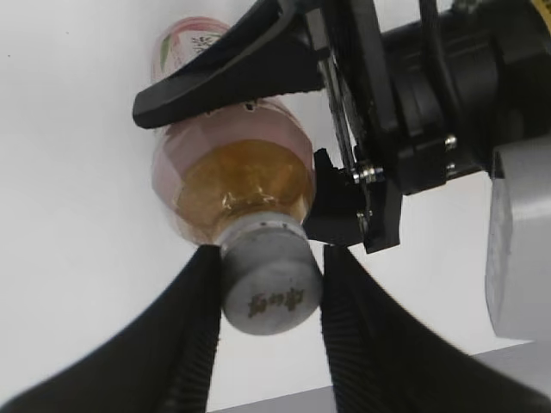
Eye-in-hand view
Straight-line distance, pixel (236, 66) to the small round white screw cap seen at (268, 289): 0.07 m.
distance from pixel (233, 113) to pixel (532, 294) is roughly 0.10 m
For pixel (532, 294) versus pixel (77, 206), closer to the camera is pixel (532, 294).
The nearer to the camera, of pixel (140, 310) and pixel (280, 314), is pixel (280, 314).
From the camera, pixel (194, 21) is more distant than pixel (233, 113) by 0.12 m.
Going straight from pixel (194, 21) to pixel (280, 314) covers 0.22 m.
